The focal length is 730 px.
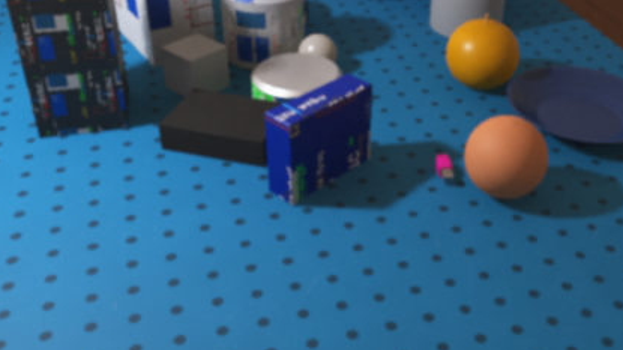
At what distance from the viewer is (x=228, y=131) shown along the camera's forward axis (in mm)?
626

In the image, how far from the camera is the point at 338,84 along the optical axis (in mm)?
590

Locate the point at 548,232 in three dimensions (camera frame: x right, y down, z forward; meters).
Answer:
(0.182, 0.044, 0.551)

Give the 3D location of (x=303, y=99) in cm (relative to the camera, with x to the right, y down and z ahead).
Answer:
(-0.5, -5.9, 57.1)

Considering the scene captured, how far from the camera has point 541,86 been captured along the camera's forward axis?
0.711 metres

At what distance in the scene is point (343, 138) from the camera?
595mm

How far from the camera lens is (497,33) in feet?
2.266

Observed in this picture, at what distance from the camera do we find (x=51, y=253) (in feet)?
1.803

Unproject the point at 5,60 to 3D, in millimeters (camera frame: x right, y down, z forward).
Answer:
(-311, -119, 790)

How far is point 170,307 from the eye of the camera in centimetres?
50.3

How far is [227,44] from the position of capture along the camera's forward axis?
0.764 m

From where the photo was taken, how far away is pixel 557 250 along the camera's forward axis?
0.534m
